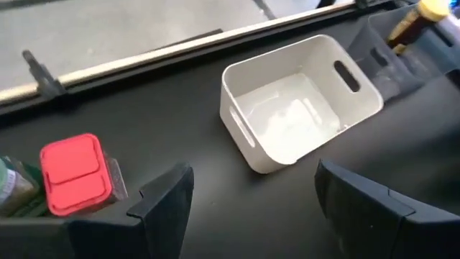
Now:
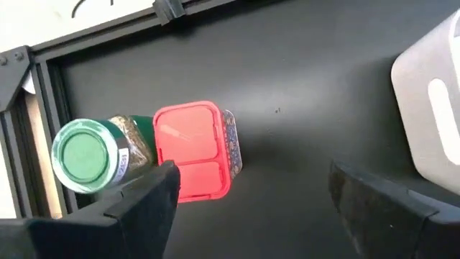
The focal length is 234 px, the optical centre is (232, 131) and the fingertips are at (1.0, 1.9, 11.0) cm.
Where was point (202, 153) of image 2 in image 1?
[85, 169]
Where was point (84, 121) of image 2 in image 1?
out of view
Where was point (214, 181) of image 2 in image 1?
[96, 187]
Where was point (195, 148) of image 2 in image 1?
[79, 166]
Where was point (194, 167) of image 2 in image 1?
[79, 180]
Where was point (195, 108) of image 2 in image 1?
[79, 140]
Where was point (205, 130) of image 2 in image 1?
[87, 152]
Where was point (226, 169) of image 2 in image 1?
[106, 177]
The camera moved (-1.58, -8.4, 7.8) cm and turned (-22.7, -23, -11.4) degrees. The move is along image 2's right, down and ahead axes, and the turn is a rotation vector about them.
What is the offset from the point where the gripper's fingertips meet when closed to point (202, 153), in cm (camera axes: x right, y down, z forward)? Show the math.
Match in image 1: (85, 169)
Lens distortion: small
Without the rotation = (85, 169) rotated by (22.7, 23, 11.4) degrees = (197, 58)
Shift in y = 58 - 153 = -95 px
Pixels from centre = 58 - 131 = -73 px
Depth = (focal length × move down - pixels from centre × move ahead) / shift = (234 × (-8.4) - (-73) × 7.8) / (-95) = (-1965.6 - (-569.4)) / (-95) = -1396.2 / (-95) = 14.7 cm
Right of the camera = (x - centre x) × depth / focal length = (202 - 232) × 14.7 / 234 = -1.9 cm
Down from the camera = (y - centre y) × depth / focal length = (153 - 131) × 14.7 / 234 = 1.4 cm
From the fingertips = (right, down, depth) - fingertips = (-1.9, 1.4, 14.7) - (1.0, 1.9, 11.0) = (-2.9, -0.5, 3.7) cm
Is that point where the fingertips would close? no
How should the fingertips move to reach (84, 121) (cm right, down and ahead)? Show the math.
Match in image 1: out of view, so can't triangulate
Depth ≈ 13.0 cm
Right of the camera = (x - centre x) × depth / focal length = (84 - 232) × 13.0 / 234 = -8.2 cm
Down from the camera = (y - centre y) × depth / focal length = (121 - 131) × 13.0 / 234 = -0.6 cm
From the fingertips = (right, down, depth) - fingertips = (-8.2, -0.6, 13.0) - (1.0, 1.9, 11.0) = (-9.2, -2.5, 2.0) cm
Is that point where the fingertips would close? no
